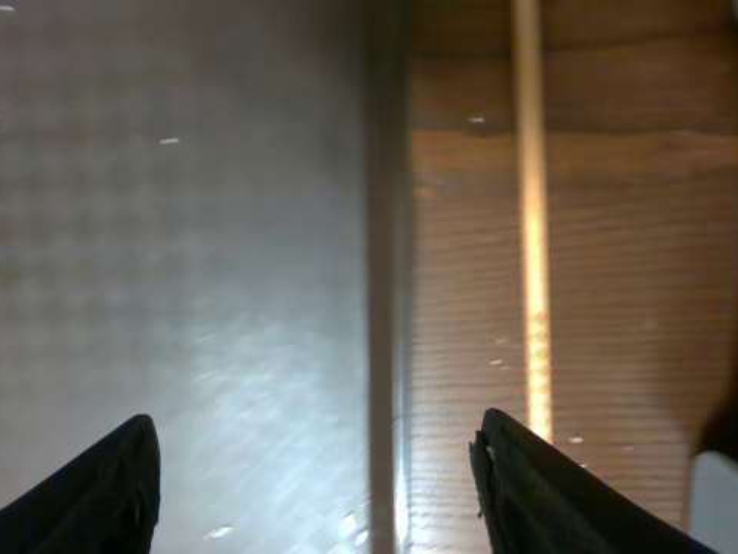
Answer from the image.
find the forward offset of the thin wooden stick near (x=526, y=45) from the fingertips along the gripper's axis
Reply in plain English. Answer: The axial distance from the jaws to the thin wooden stick near (x=526, y=45) is 0.118 m.
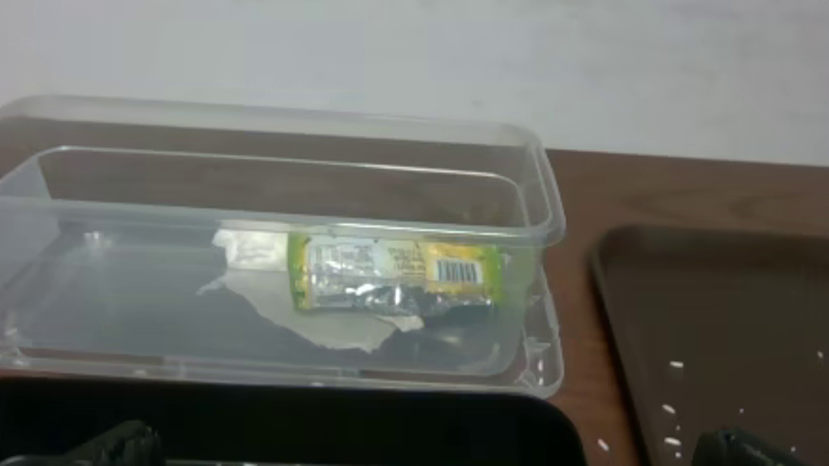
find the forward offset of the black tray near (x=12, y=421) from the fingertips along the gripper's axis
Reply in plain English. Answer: The axial distance from the jaws to the black tray near (x=12, y=421) is 0.133 m.
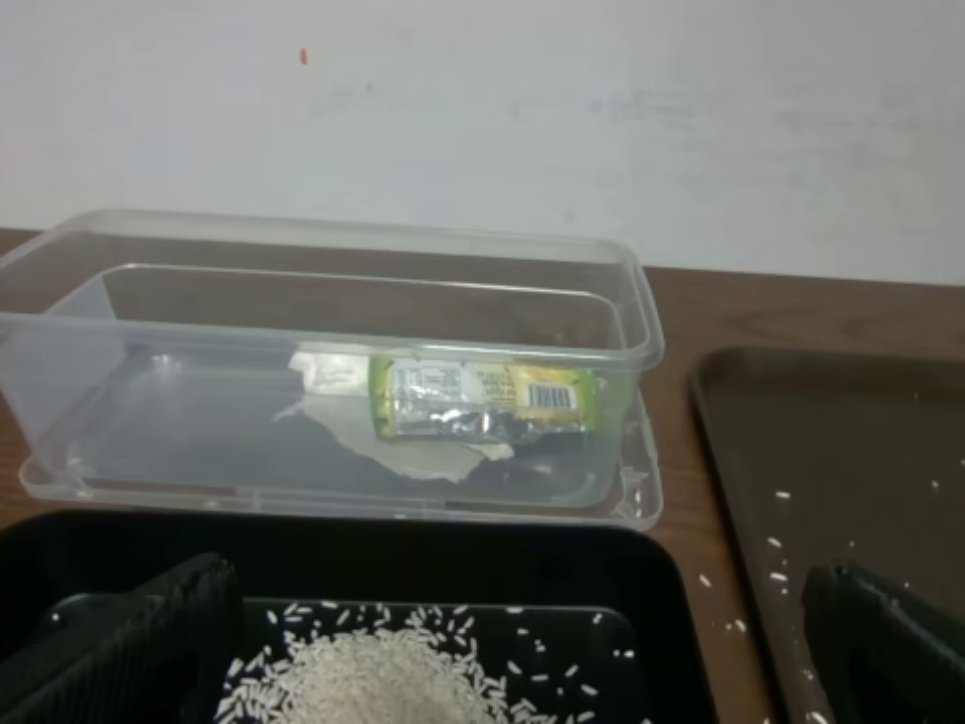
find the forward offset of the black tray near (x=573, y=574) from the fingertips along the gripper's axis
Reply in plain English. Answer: The axial distance from the jaws to the black tray near (x=573, y=574) is 0.139 m.
